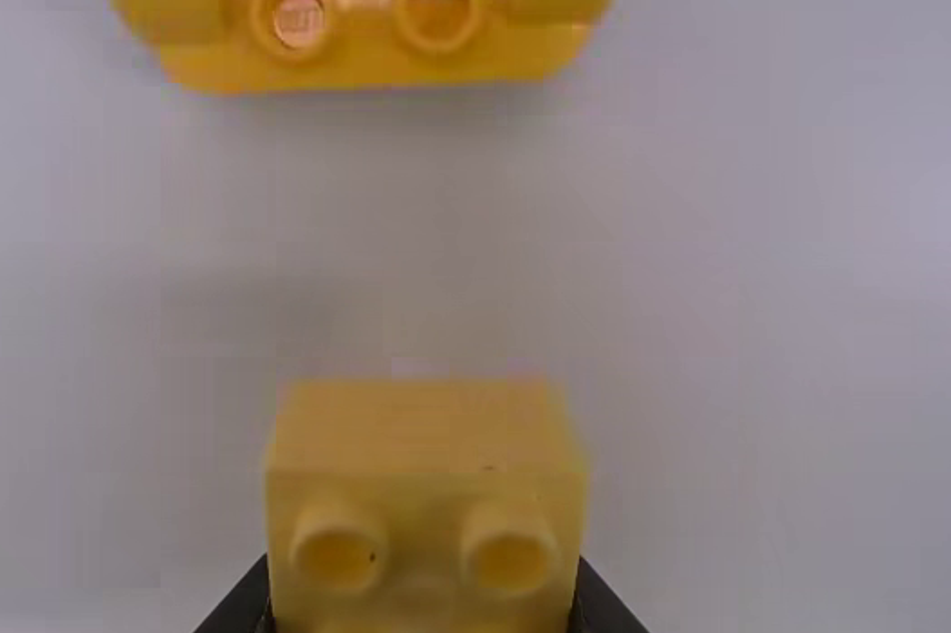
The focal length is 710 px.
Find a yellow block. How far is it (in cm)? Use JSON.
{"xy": [424, 437], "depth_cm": 8.2}
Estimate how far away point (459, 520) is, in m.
0.077
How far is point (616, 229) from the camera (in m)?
0.108
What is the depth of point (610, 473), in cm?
12.1
